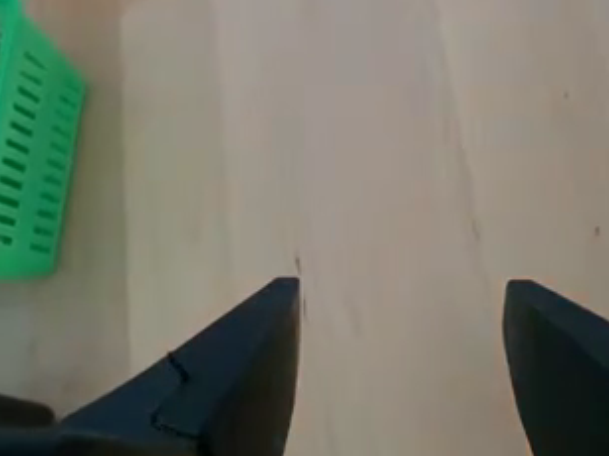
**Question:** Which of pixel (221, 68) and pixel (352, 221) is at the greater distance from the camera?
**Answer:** pixel (221, 68)

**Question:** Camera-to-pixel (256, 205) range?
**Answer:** 24.8 centimeters

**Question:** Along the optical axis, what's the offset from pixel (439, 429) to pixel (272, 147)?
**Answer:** 4.4 centimeters

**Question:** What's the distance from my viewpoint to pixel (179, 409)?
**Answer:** 6.4 centimeters

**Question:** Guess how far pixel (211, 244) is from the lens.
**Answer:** 25.2 centimeters

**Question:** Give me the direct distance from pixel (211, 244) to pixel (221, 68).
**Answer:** 7.5 centimeters

